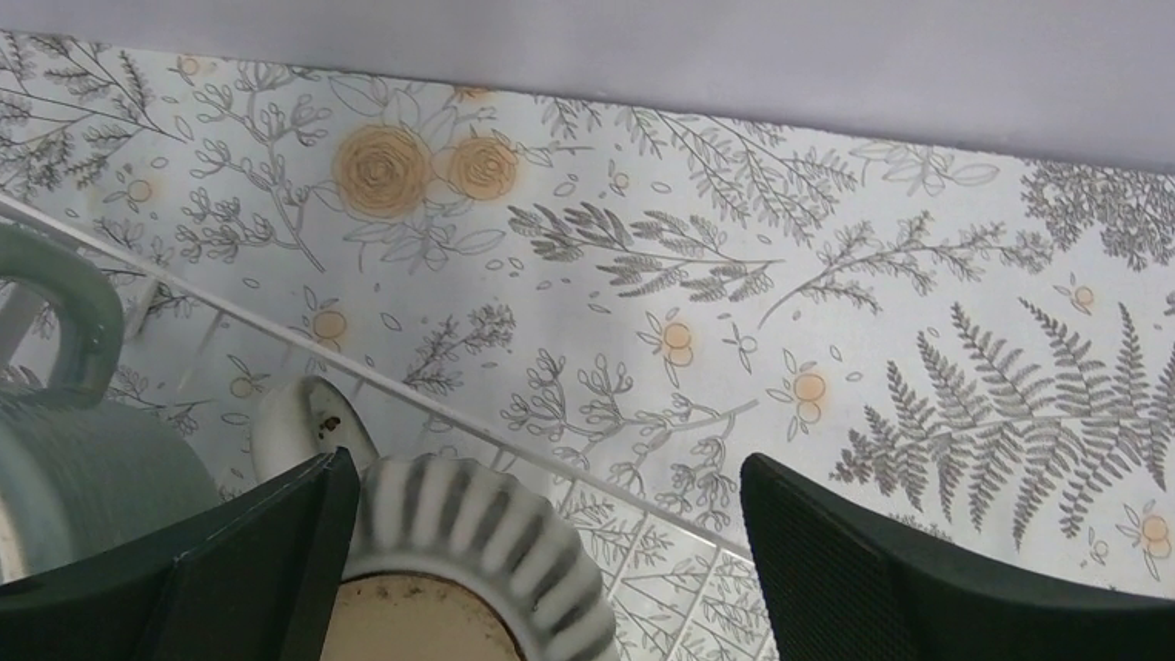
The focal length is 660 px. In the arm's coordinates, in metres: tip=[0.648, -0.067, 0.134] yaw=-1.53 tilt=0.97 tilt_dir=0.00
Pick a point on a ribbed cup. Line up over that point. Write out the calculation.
Ribbed cup: pixel (516, 538)
Going straight down, the gripper lands at: (531, 450)
Gap right in the picture ≈ -0.006 m
Gap up in the picture ≈ -0.018 m
Picture right, in the arm's axes = (cos(yaw), sin(yaw)) = (cos(-1.53), sin(-1.53)) = (0.041, -0.999)
Picture up, in the arm's axes = (-sin(yaw), cos(yaw)) = (0.999, 0.041)
Move = gap right × picture right + gap up × picture up = -0.006 × (0.041, -0.999) + (-0.018) × (0.999, 0.041) = (-0.018, 0.005) m
New position = tip + move = (0.648, -0.067) + (-0.018, 0.005) = (0.630, -0.062) m
Distance to move = √((-0.018)² + 0.005²) = 0.019 m
Lined up to begin with (within 0.02 m)? 0.019 < 0.02, so yes
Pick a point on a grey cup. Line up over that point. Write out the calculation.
Grey cup: pixel (6, 447)
Going straight down, the gripper lands at: (531, 450)
Gap right in the picture ≈ -0.110 m
Gap up in the picture ≈ 0.003 m
Picture right, in the arm's axes = (cos(yaw), sin(yaw)) = (cos(-1.53), sin(-1.53)) = (0.041, -0.999)
Picture up, in the arm's axes = (-sin(yaw), cos(yaw)) = (0.999, 0.041)
Move = gap right × picture right + gap up × picture up = -0.110 × (0.041, -0.999) + 0.003 × (0.999, 0.041) = (-0.002, 0.110) m
New position = tip + move = (0.648, -0.067) + (-0.002, 0.110) = (0.646, 0.043) m
Distance to move = √((-0.002)² + 0.110²) = 0.110 m
Lined up to begin with (within 0.02 m)? 0.110 ≥ 0.02, so no
